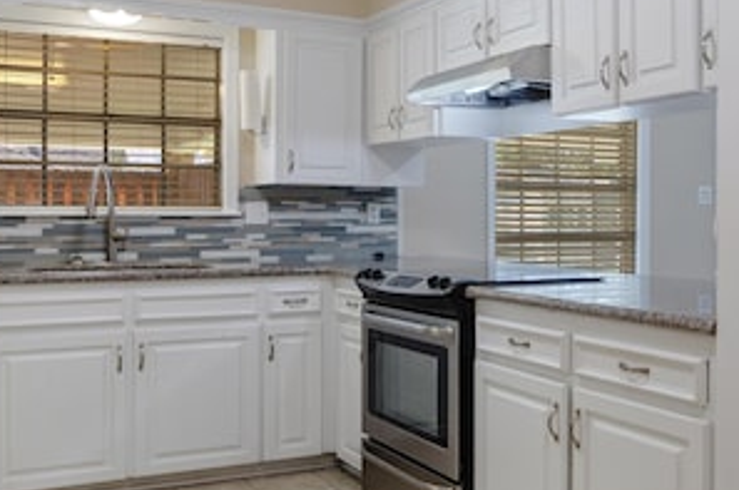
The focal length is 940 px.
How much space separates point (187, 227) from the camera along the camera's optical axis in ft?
15.4

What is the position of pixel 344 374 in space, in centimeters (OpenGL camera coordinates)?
(-10, -57, -424)

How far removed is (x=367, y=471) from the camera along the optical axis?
151 inches

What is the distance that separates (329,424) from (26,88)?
209 cm

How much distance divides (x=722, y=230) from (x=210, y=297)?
2625mm

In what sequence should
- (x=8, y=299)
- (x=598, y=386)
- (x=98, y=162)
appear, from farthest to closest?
(x=98, y=162) → (x=8, y=299) → (x=598, y=386)

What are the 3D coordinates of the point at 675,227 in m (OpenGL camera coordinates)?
(1.57, 0.09, -4.72)

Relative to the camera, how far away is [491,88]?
350 cm

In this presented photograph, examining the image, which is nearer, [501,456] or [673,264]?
[501,456]

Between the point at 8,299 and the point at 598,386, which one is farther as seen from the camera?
the point at 8,299

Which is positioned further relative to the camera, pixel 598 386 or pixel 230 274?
pixel 230 274

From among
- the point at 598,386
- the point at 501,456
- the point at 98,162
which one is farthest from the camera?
the point at 98,162

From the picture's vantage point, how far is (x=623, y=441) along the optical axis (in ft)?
7.95

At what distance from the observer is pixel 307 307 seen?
4347mm

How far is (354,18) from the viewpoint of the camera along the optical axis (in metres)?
4.78

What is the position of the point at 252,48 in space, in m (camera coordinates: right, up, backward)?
(-0.58, 1.00, -4.80)

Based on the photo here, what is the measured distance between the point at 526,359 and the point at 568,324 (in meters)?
0.25

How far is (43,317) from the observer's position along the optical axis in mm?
3902

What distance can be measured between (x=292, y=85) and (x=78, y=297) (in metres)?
1.44

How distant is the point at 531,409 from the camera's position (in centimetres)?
280

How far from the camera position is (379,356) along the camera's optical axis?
373 centimetres

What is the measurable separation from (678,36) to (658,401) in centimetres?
107

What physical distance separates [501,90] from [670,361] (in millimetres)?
1683
